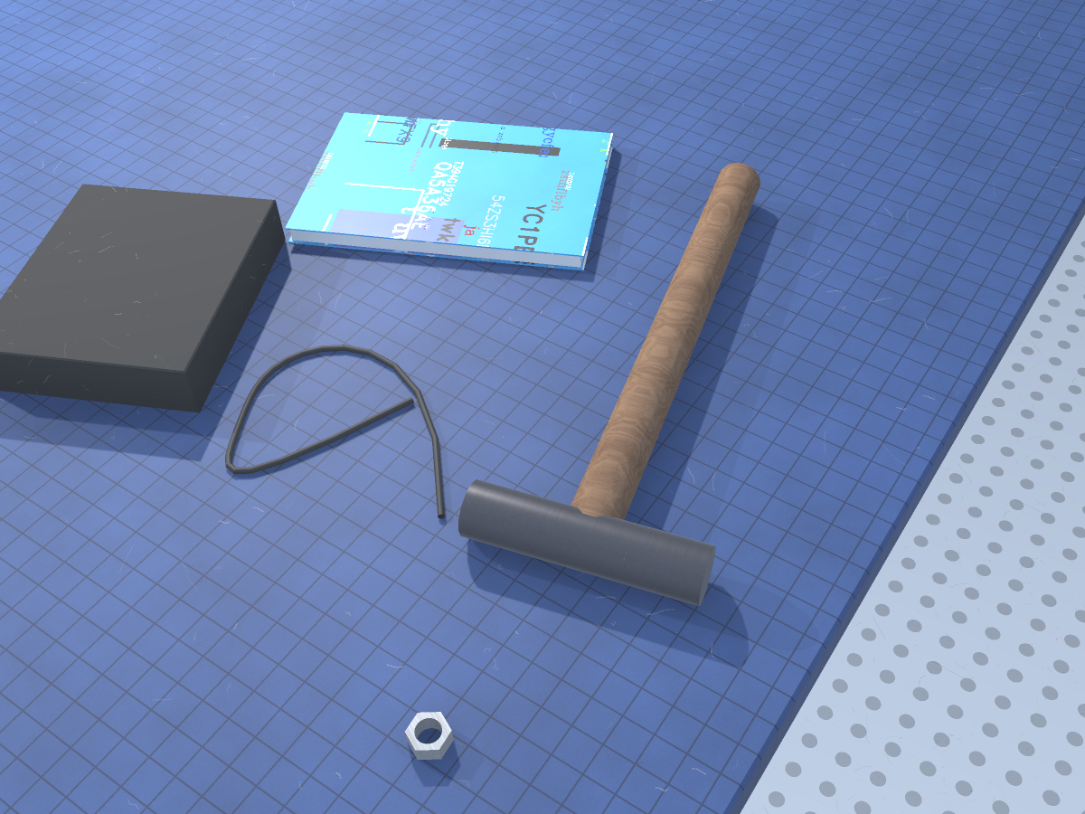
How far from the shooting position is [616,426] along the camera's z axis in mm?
537

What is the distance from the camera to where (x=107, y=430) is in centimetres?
57.9

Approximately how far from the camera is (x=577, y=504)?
1.670ft

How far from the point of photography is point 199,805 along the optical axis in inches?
17.54

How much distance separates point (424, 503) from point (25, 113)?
44.3 cm

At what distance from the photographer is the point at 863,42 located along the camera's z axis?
0.80 metres

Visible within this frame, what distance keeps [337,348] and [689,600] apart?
23.7 centimetres

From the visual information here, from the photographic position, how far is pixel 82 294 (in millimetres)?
603

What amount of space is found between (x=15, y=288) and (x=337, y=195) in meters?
0.18

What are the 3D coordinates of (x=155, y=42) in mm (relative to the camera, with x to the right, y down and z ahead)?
(-277, -261, 830)

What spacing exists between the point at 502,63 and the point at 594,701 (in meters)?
0.49

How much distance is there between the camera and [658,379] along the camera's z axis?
0.56m

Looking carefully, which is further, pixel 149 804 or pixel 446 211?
pixel 446 211

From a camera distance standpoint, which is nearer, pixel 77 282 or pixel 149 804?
pixel 149 804

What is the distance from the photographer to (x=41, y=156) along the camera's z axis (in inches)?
29.11

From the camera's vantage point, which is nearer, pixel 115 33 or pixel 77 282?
pixel 77 282

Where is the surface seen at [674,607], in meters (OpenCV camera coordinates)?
(0.057, 0.086, 0.499)
